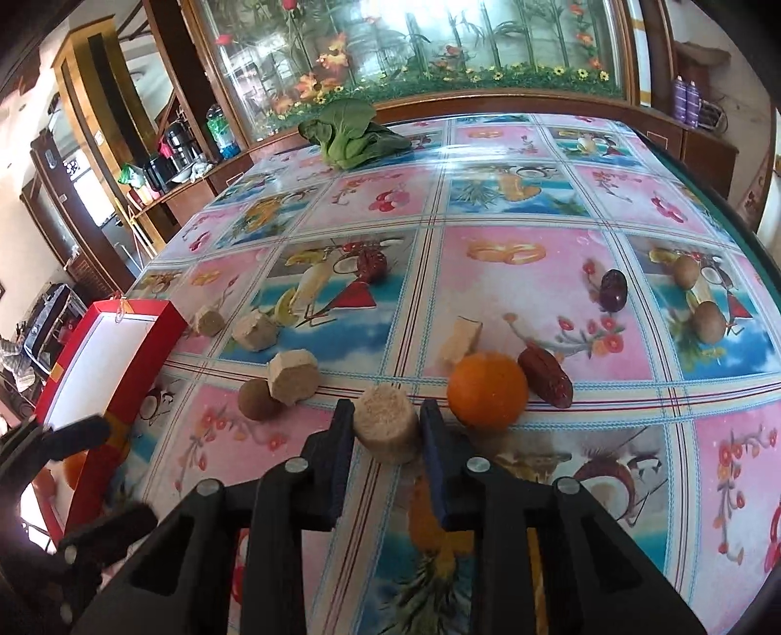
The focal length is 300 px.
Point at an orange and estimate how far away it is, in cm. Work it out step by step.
Pixel: (486, 387)
Opposite edges: (483, 428), (492, 351)
Apparent size = √((492 − 483)² + (428 − 351)²) = 78 px
Physical size ≈ 2.9 cm
Depth = focal length × physical size ÷ apparent size = 300 × 2.9 ÷ 78 = 11.2 cm
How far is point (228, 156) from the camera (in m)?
1.151
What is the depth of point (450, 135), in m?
0.374
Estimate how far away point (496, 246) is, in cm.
19.0
